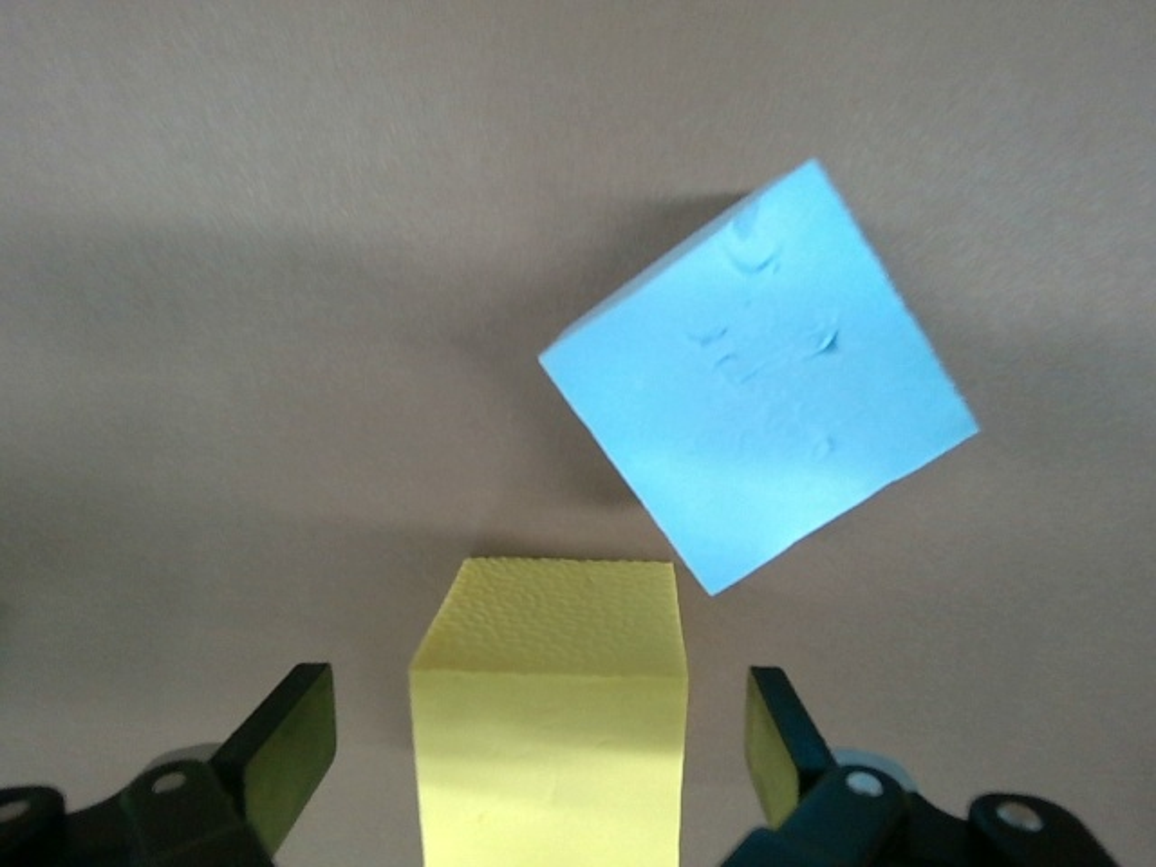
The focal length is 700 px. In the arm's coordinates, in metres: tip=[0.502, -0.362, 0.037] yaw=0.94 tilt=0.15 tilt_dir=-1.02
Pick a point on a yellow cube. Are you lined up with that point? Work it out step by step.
Yellow cube: at (551, 714)
Where the gripper would land: (539, 705)
Error right in the image ≈ 0.005 m
Error up in the image ≈ 0.007 m
Image right, in the arm's axes = (cos(yaw), sin(yaw)) = (cos(0.94), sin(0.94)) = (0.590, 0.808)
Image up, in the arm's axes = (-sin(yaw), cos(yaw)) = (-0.808, 0.590)
Move = error right × image right + error up × image up = 0.005 × (0.590, 0.808) + 0.007 × (-0.808, 0.590) = (-0.003, 0.008) m
Goal = tip + move = (0.502, -0.362) + (-0.003, 0.008) = (0.499, -0.354) m
Distance to move = √((-0.003)² + 0.008²) = 0.009 m
Lined up (within 0.02 m)? 0.009 < 0.02, so yes
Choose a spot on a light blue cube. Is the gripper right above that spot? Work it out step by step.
Light blue cube: at (757, 398)
Where the gripper would land: (539, 705)
Error right in the image ≈ 0.045 m
Error up in the image ≈ 0.075 m
Image right, in the arm's axes = (cos(yaw), sin(yaw)) = (cos(0.94), sin(0.94)) = (0.590, 0.808)
Image up, in the arm's axes = (-sin(yaw), cos(yaw)) = (-0.808, 0.590)
Move = error right × image right + error up × image up = 0.045 × (0.590, 0.808) + 0.075 × (-0.808, 0.590) = (-0.034, 0.081) m
Goal = tip + move = (0.502, -0.362) + (-0.034, 0.081) = (0.468, -0.281) m
Distance to move = √((-0.034)² + 0.081²) = 0.088 m
Lined up (within 0.02 m)? 0.088 ≥ 0.02, so no
